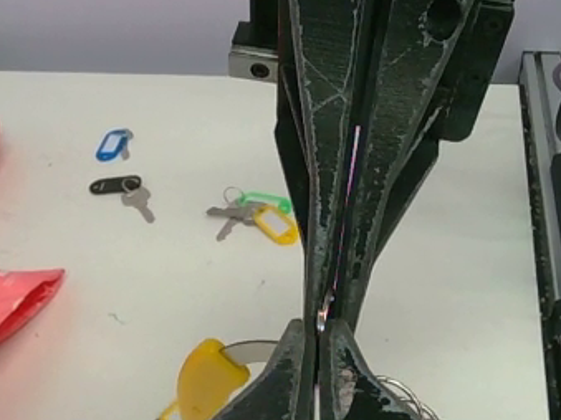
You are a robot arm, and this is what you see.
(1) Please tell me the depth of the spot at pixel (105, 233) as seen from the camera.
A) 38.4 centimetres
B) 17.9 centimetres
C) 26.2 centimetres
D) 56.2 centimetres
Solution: D
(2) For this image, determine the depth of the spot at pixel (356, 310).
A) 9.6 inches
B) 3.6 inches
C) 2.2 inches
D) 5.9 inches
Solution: D
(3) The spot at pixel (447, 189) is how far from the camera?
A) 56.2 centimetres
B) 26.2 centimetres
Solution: A
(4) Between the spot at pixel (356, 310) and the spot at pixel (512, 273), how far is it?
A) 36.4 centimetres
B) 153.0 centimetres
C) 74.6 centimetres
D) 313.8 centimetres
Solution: A
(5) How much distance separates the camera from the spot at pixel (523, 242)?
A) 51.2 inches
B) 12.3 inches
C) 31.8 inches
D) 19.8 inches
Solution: D
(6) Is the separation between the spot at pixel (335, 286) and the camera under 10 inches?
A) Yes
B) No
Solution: A
